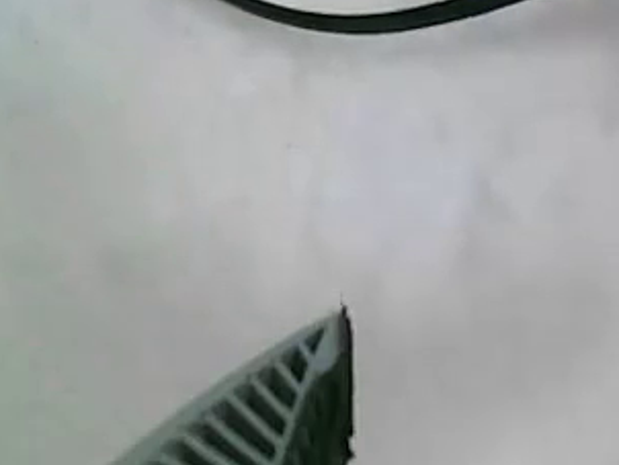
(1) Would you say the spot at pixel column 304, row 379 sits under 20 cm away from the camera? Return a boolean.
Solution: True
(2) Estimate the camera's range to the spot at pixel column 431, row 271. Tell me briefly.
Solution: Looks like 17.1 cm.
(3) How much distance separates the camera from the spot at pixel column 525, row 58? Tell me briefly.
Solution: Maybe 17.4 cm.
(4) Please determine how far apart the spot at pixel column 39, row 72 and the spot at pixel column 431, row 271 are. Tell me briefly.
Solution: They're about 9.3 cm apart.
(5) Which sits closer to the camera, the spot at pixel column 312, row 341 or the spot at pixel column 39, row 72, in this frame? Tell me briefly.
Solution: The spot at pixel column 312, row 341 is in front.
